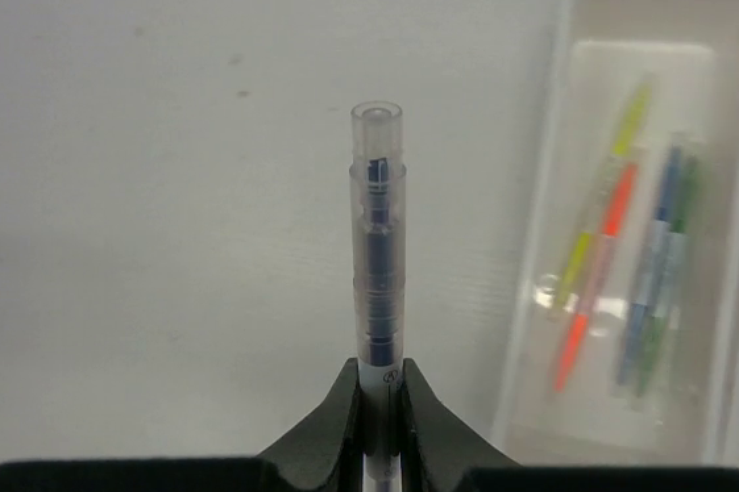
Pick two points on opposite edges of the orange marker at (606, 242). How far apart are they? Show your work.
Real span: about 13.8 cm
Edge pixels: (560, 389), (632, 162)
Span in the image = sqrt((632 - 560)^2 + (389 - 162)^2) = 238 px
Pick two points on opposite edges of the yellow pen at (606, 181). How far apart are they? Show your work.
Real span: about 15.3 cm
Edge pixels: (552, 314), (650, 75)
Span in the image = sqrt((650 - 552)^2 + (314 - 75)^2) = 258 px
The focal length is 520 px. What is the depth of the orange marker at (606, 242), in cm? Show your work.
Depth = focal length * real span / span in the image = 520 * 13.8 / 238 = 30.2 cm
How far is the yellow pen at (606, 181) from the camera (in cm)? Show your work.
Depth = focal length * real span / span in the image = 520 * 15.3 / 258 = 30.8 cm
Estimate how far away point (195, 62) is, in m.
0.379
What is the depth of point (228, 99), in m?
0.370
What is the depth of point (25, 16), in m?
0.419
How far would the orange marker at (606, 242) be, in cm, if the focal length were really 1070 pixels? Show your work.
Depth = focal length * real span / span in the image = 1070 * 13.8 / 238 = 62.0 cm
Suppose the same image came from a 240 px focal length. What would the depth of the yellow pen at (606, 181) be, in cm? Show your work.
Depth = focal length * real span / span in the image = 240 * 15.3 / 258 = 14.2 cm
